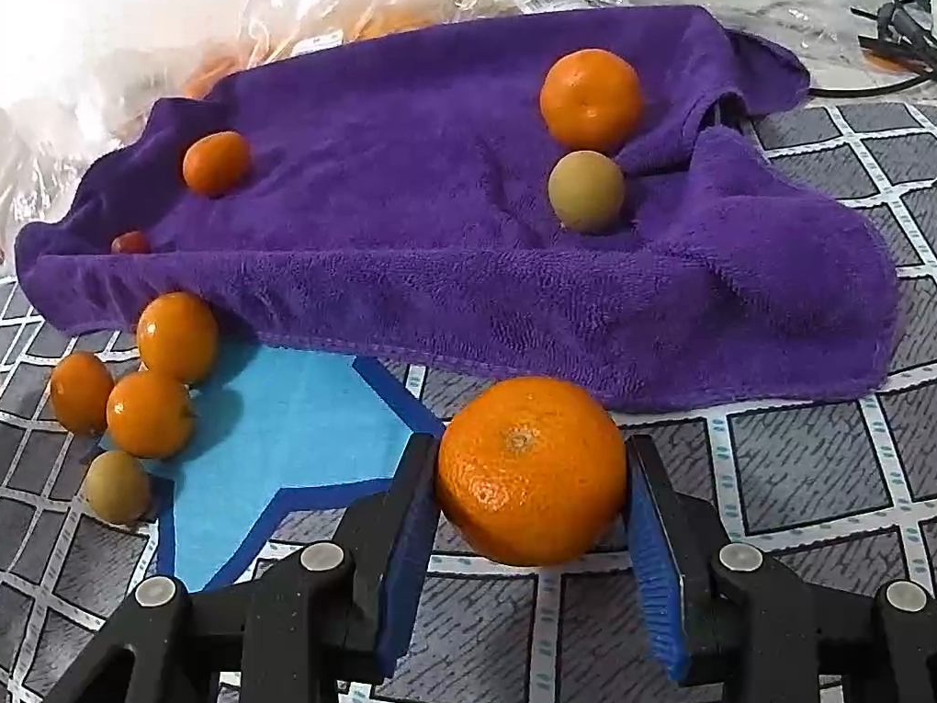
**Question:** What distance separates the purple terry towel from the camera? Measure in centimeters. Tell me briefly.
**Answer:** 22.2 cm, roughly.

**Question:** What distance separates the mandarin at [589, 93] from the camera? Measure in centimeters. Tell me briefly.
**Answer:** 20.7 cm, roughly.

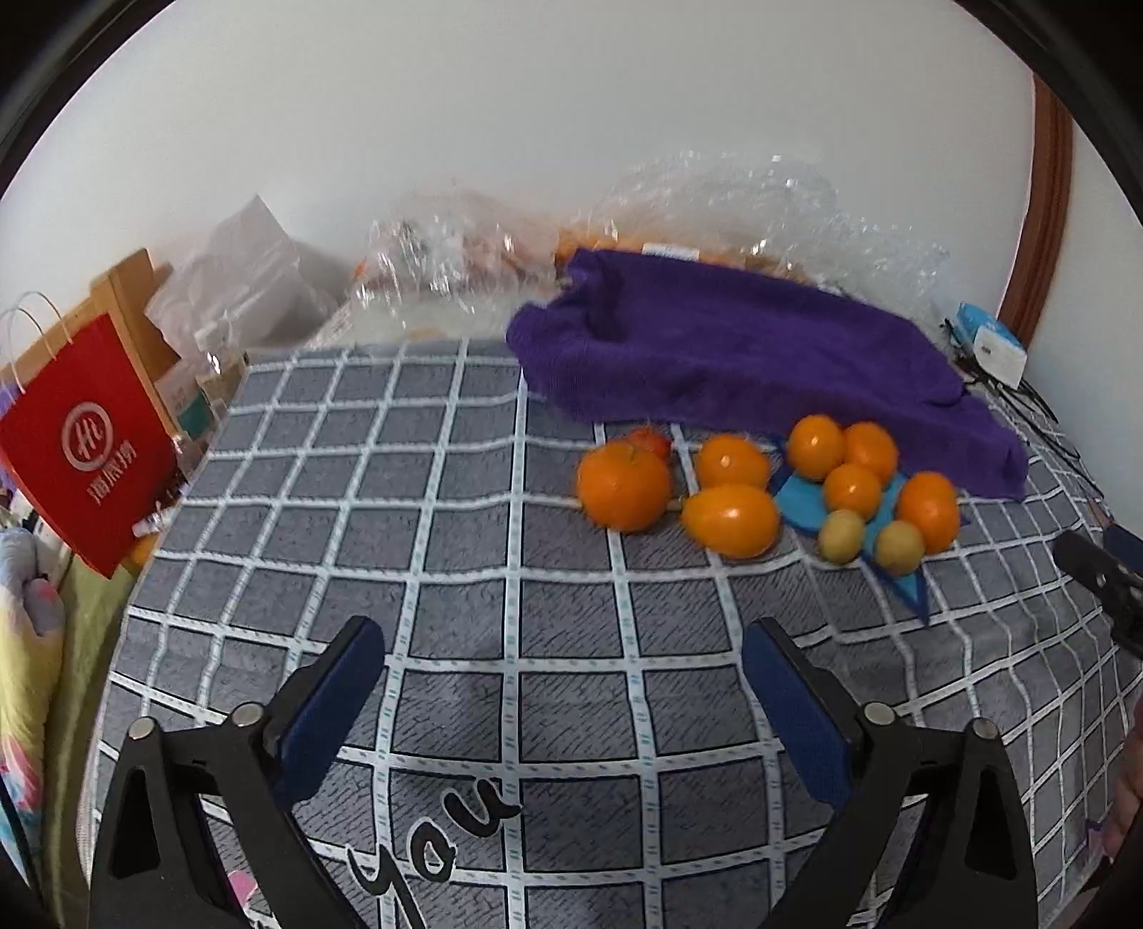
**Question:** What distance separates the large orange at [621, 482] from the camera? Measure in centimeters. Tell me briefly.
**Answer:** 17.6 cm, roughly.

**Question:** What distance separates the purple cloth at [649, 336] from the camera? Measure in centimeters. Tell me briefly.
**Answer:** 30.2 cm, roughly.

